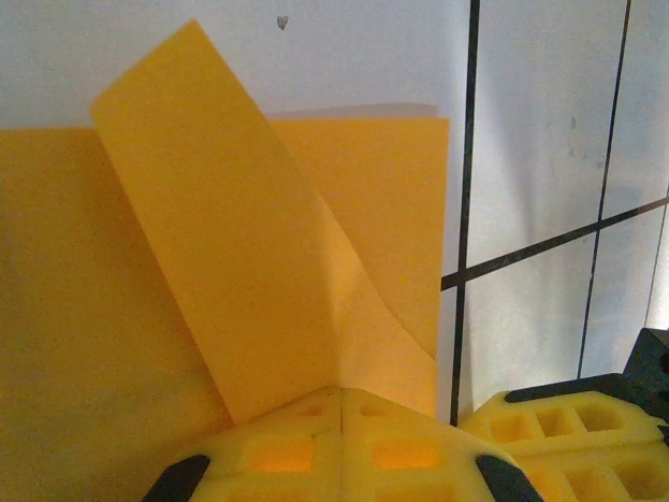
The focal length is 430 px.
Guess how far the spot at (240, 334) is from the lens. Measure in mm. Roughly is fine.
71 millimeters
what is distance of the spot at (378, 355) to the camera
Measure in mm. Roughly is fine.
96 millimeters
What's the camera's distance to the spot at (264, 350) in mm? Roughly is fine.
74 millimeters
Quick one: the spot at (41, 281) nearer the lens than the spot at (463, 22)?
yes
